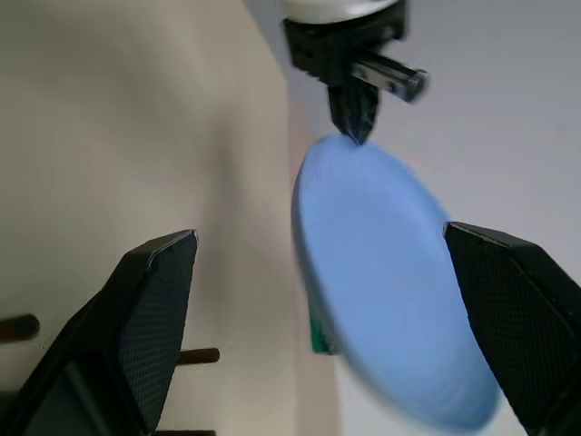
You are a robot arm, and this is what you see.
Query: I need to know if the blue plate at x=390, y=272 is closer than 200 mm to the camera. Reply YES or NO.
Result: NO
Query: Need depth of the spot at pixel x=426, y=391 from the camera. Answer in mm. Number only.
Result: 204
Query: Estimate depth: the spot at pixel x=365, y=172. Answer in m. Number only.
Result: 0.294
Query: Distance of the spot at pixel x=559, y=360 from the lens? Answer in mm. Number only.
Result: 61
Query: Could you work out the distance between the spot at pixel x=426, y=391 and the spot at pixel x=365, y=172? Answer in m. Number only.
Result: 0.165
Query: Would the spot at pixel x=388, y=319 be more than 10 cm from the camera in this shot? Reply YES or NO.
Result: YES
